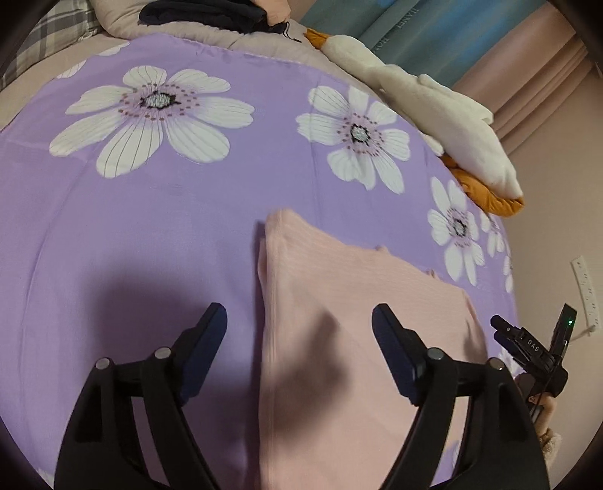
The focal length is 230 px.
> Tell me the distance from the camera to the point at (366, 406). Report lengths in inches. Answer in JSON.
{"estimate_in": 5.6}
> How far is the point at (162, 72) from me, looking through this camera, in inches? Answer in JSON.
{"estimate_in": 8.7}
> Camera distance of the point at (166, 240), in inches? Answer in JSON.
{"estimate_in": 5.7}
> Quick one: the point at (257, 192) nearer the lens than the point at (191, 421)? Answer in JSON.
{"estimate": false}
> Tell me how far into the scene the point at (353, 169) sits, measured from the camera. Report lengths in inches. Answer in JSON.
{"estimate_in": 12.7}
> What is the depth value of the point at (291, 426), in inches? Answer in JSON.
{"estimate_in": 4.4}
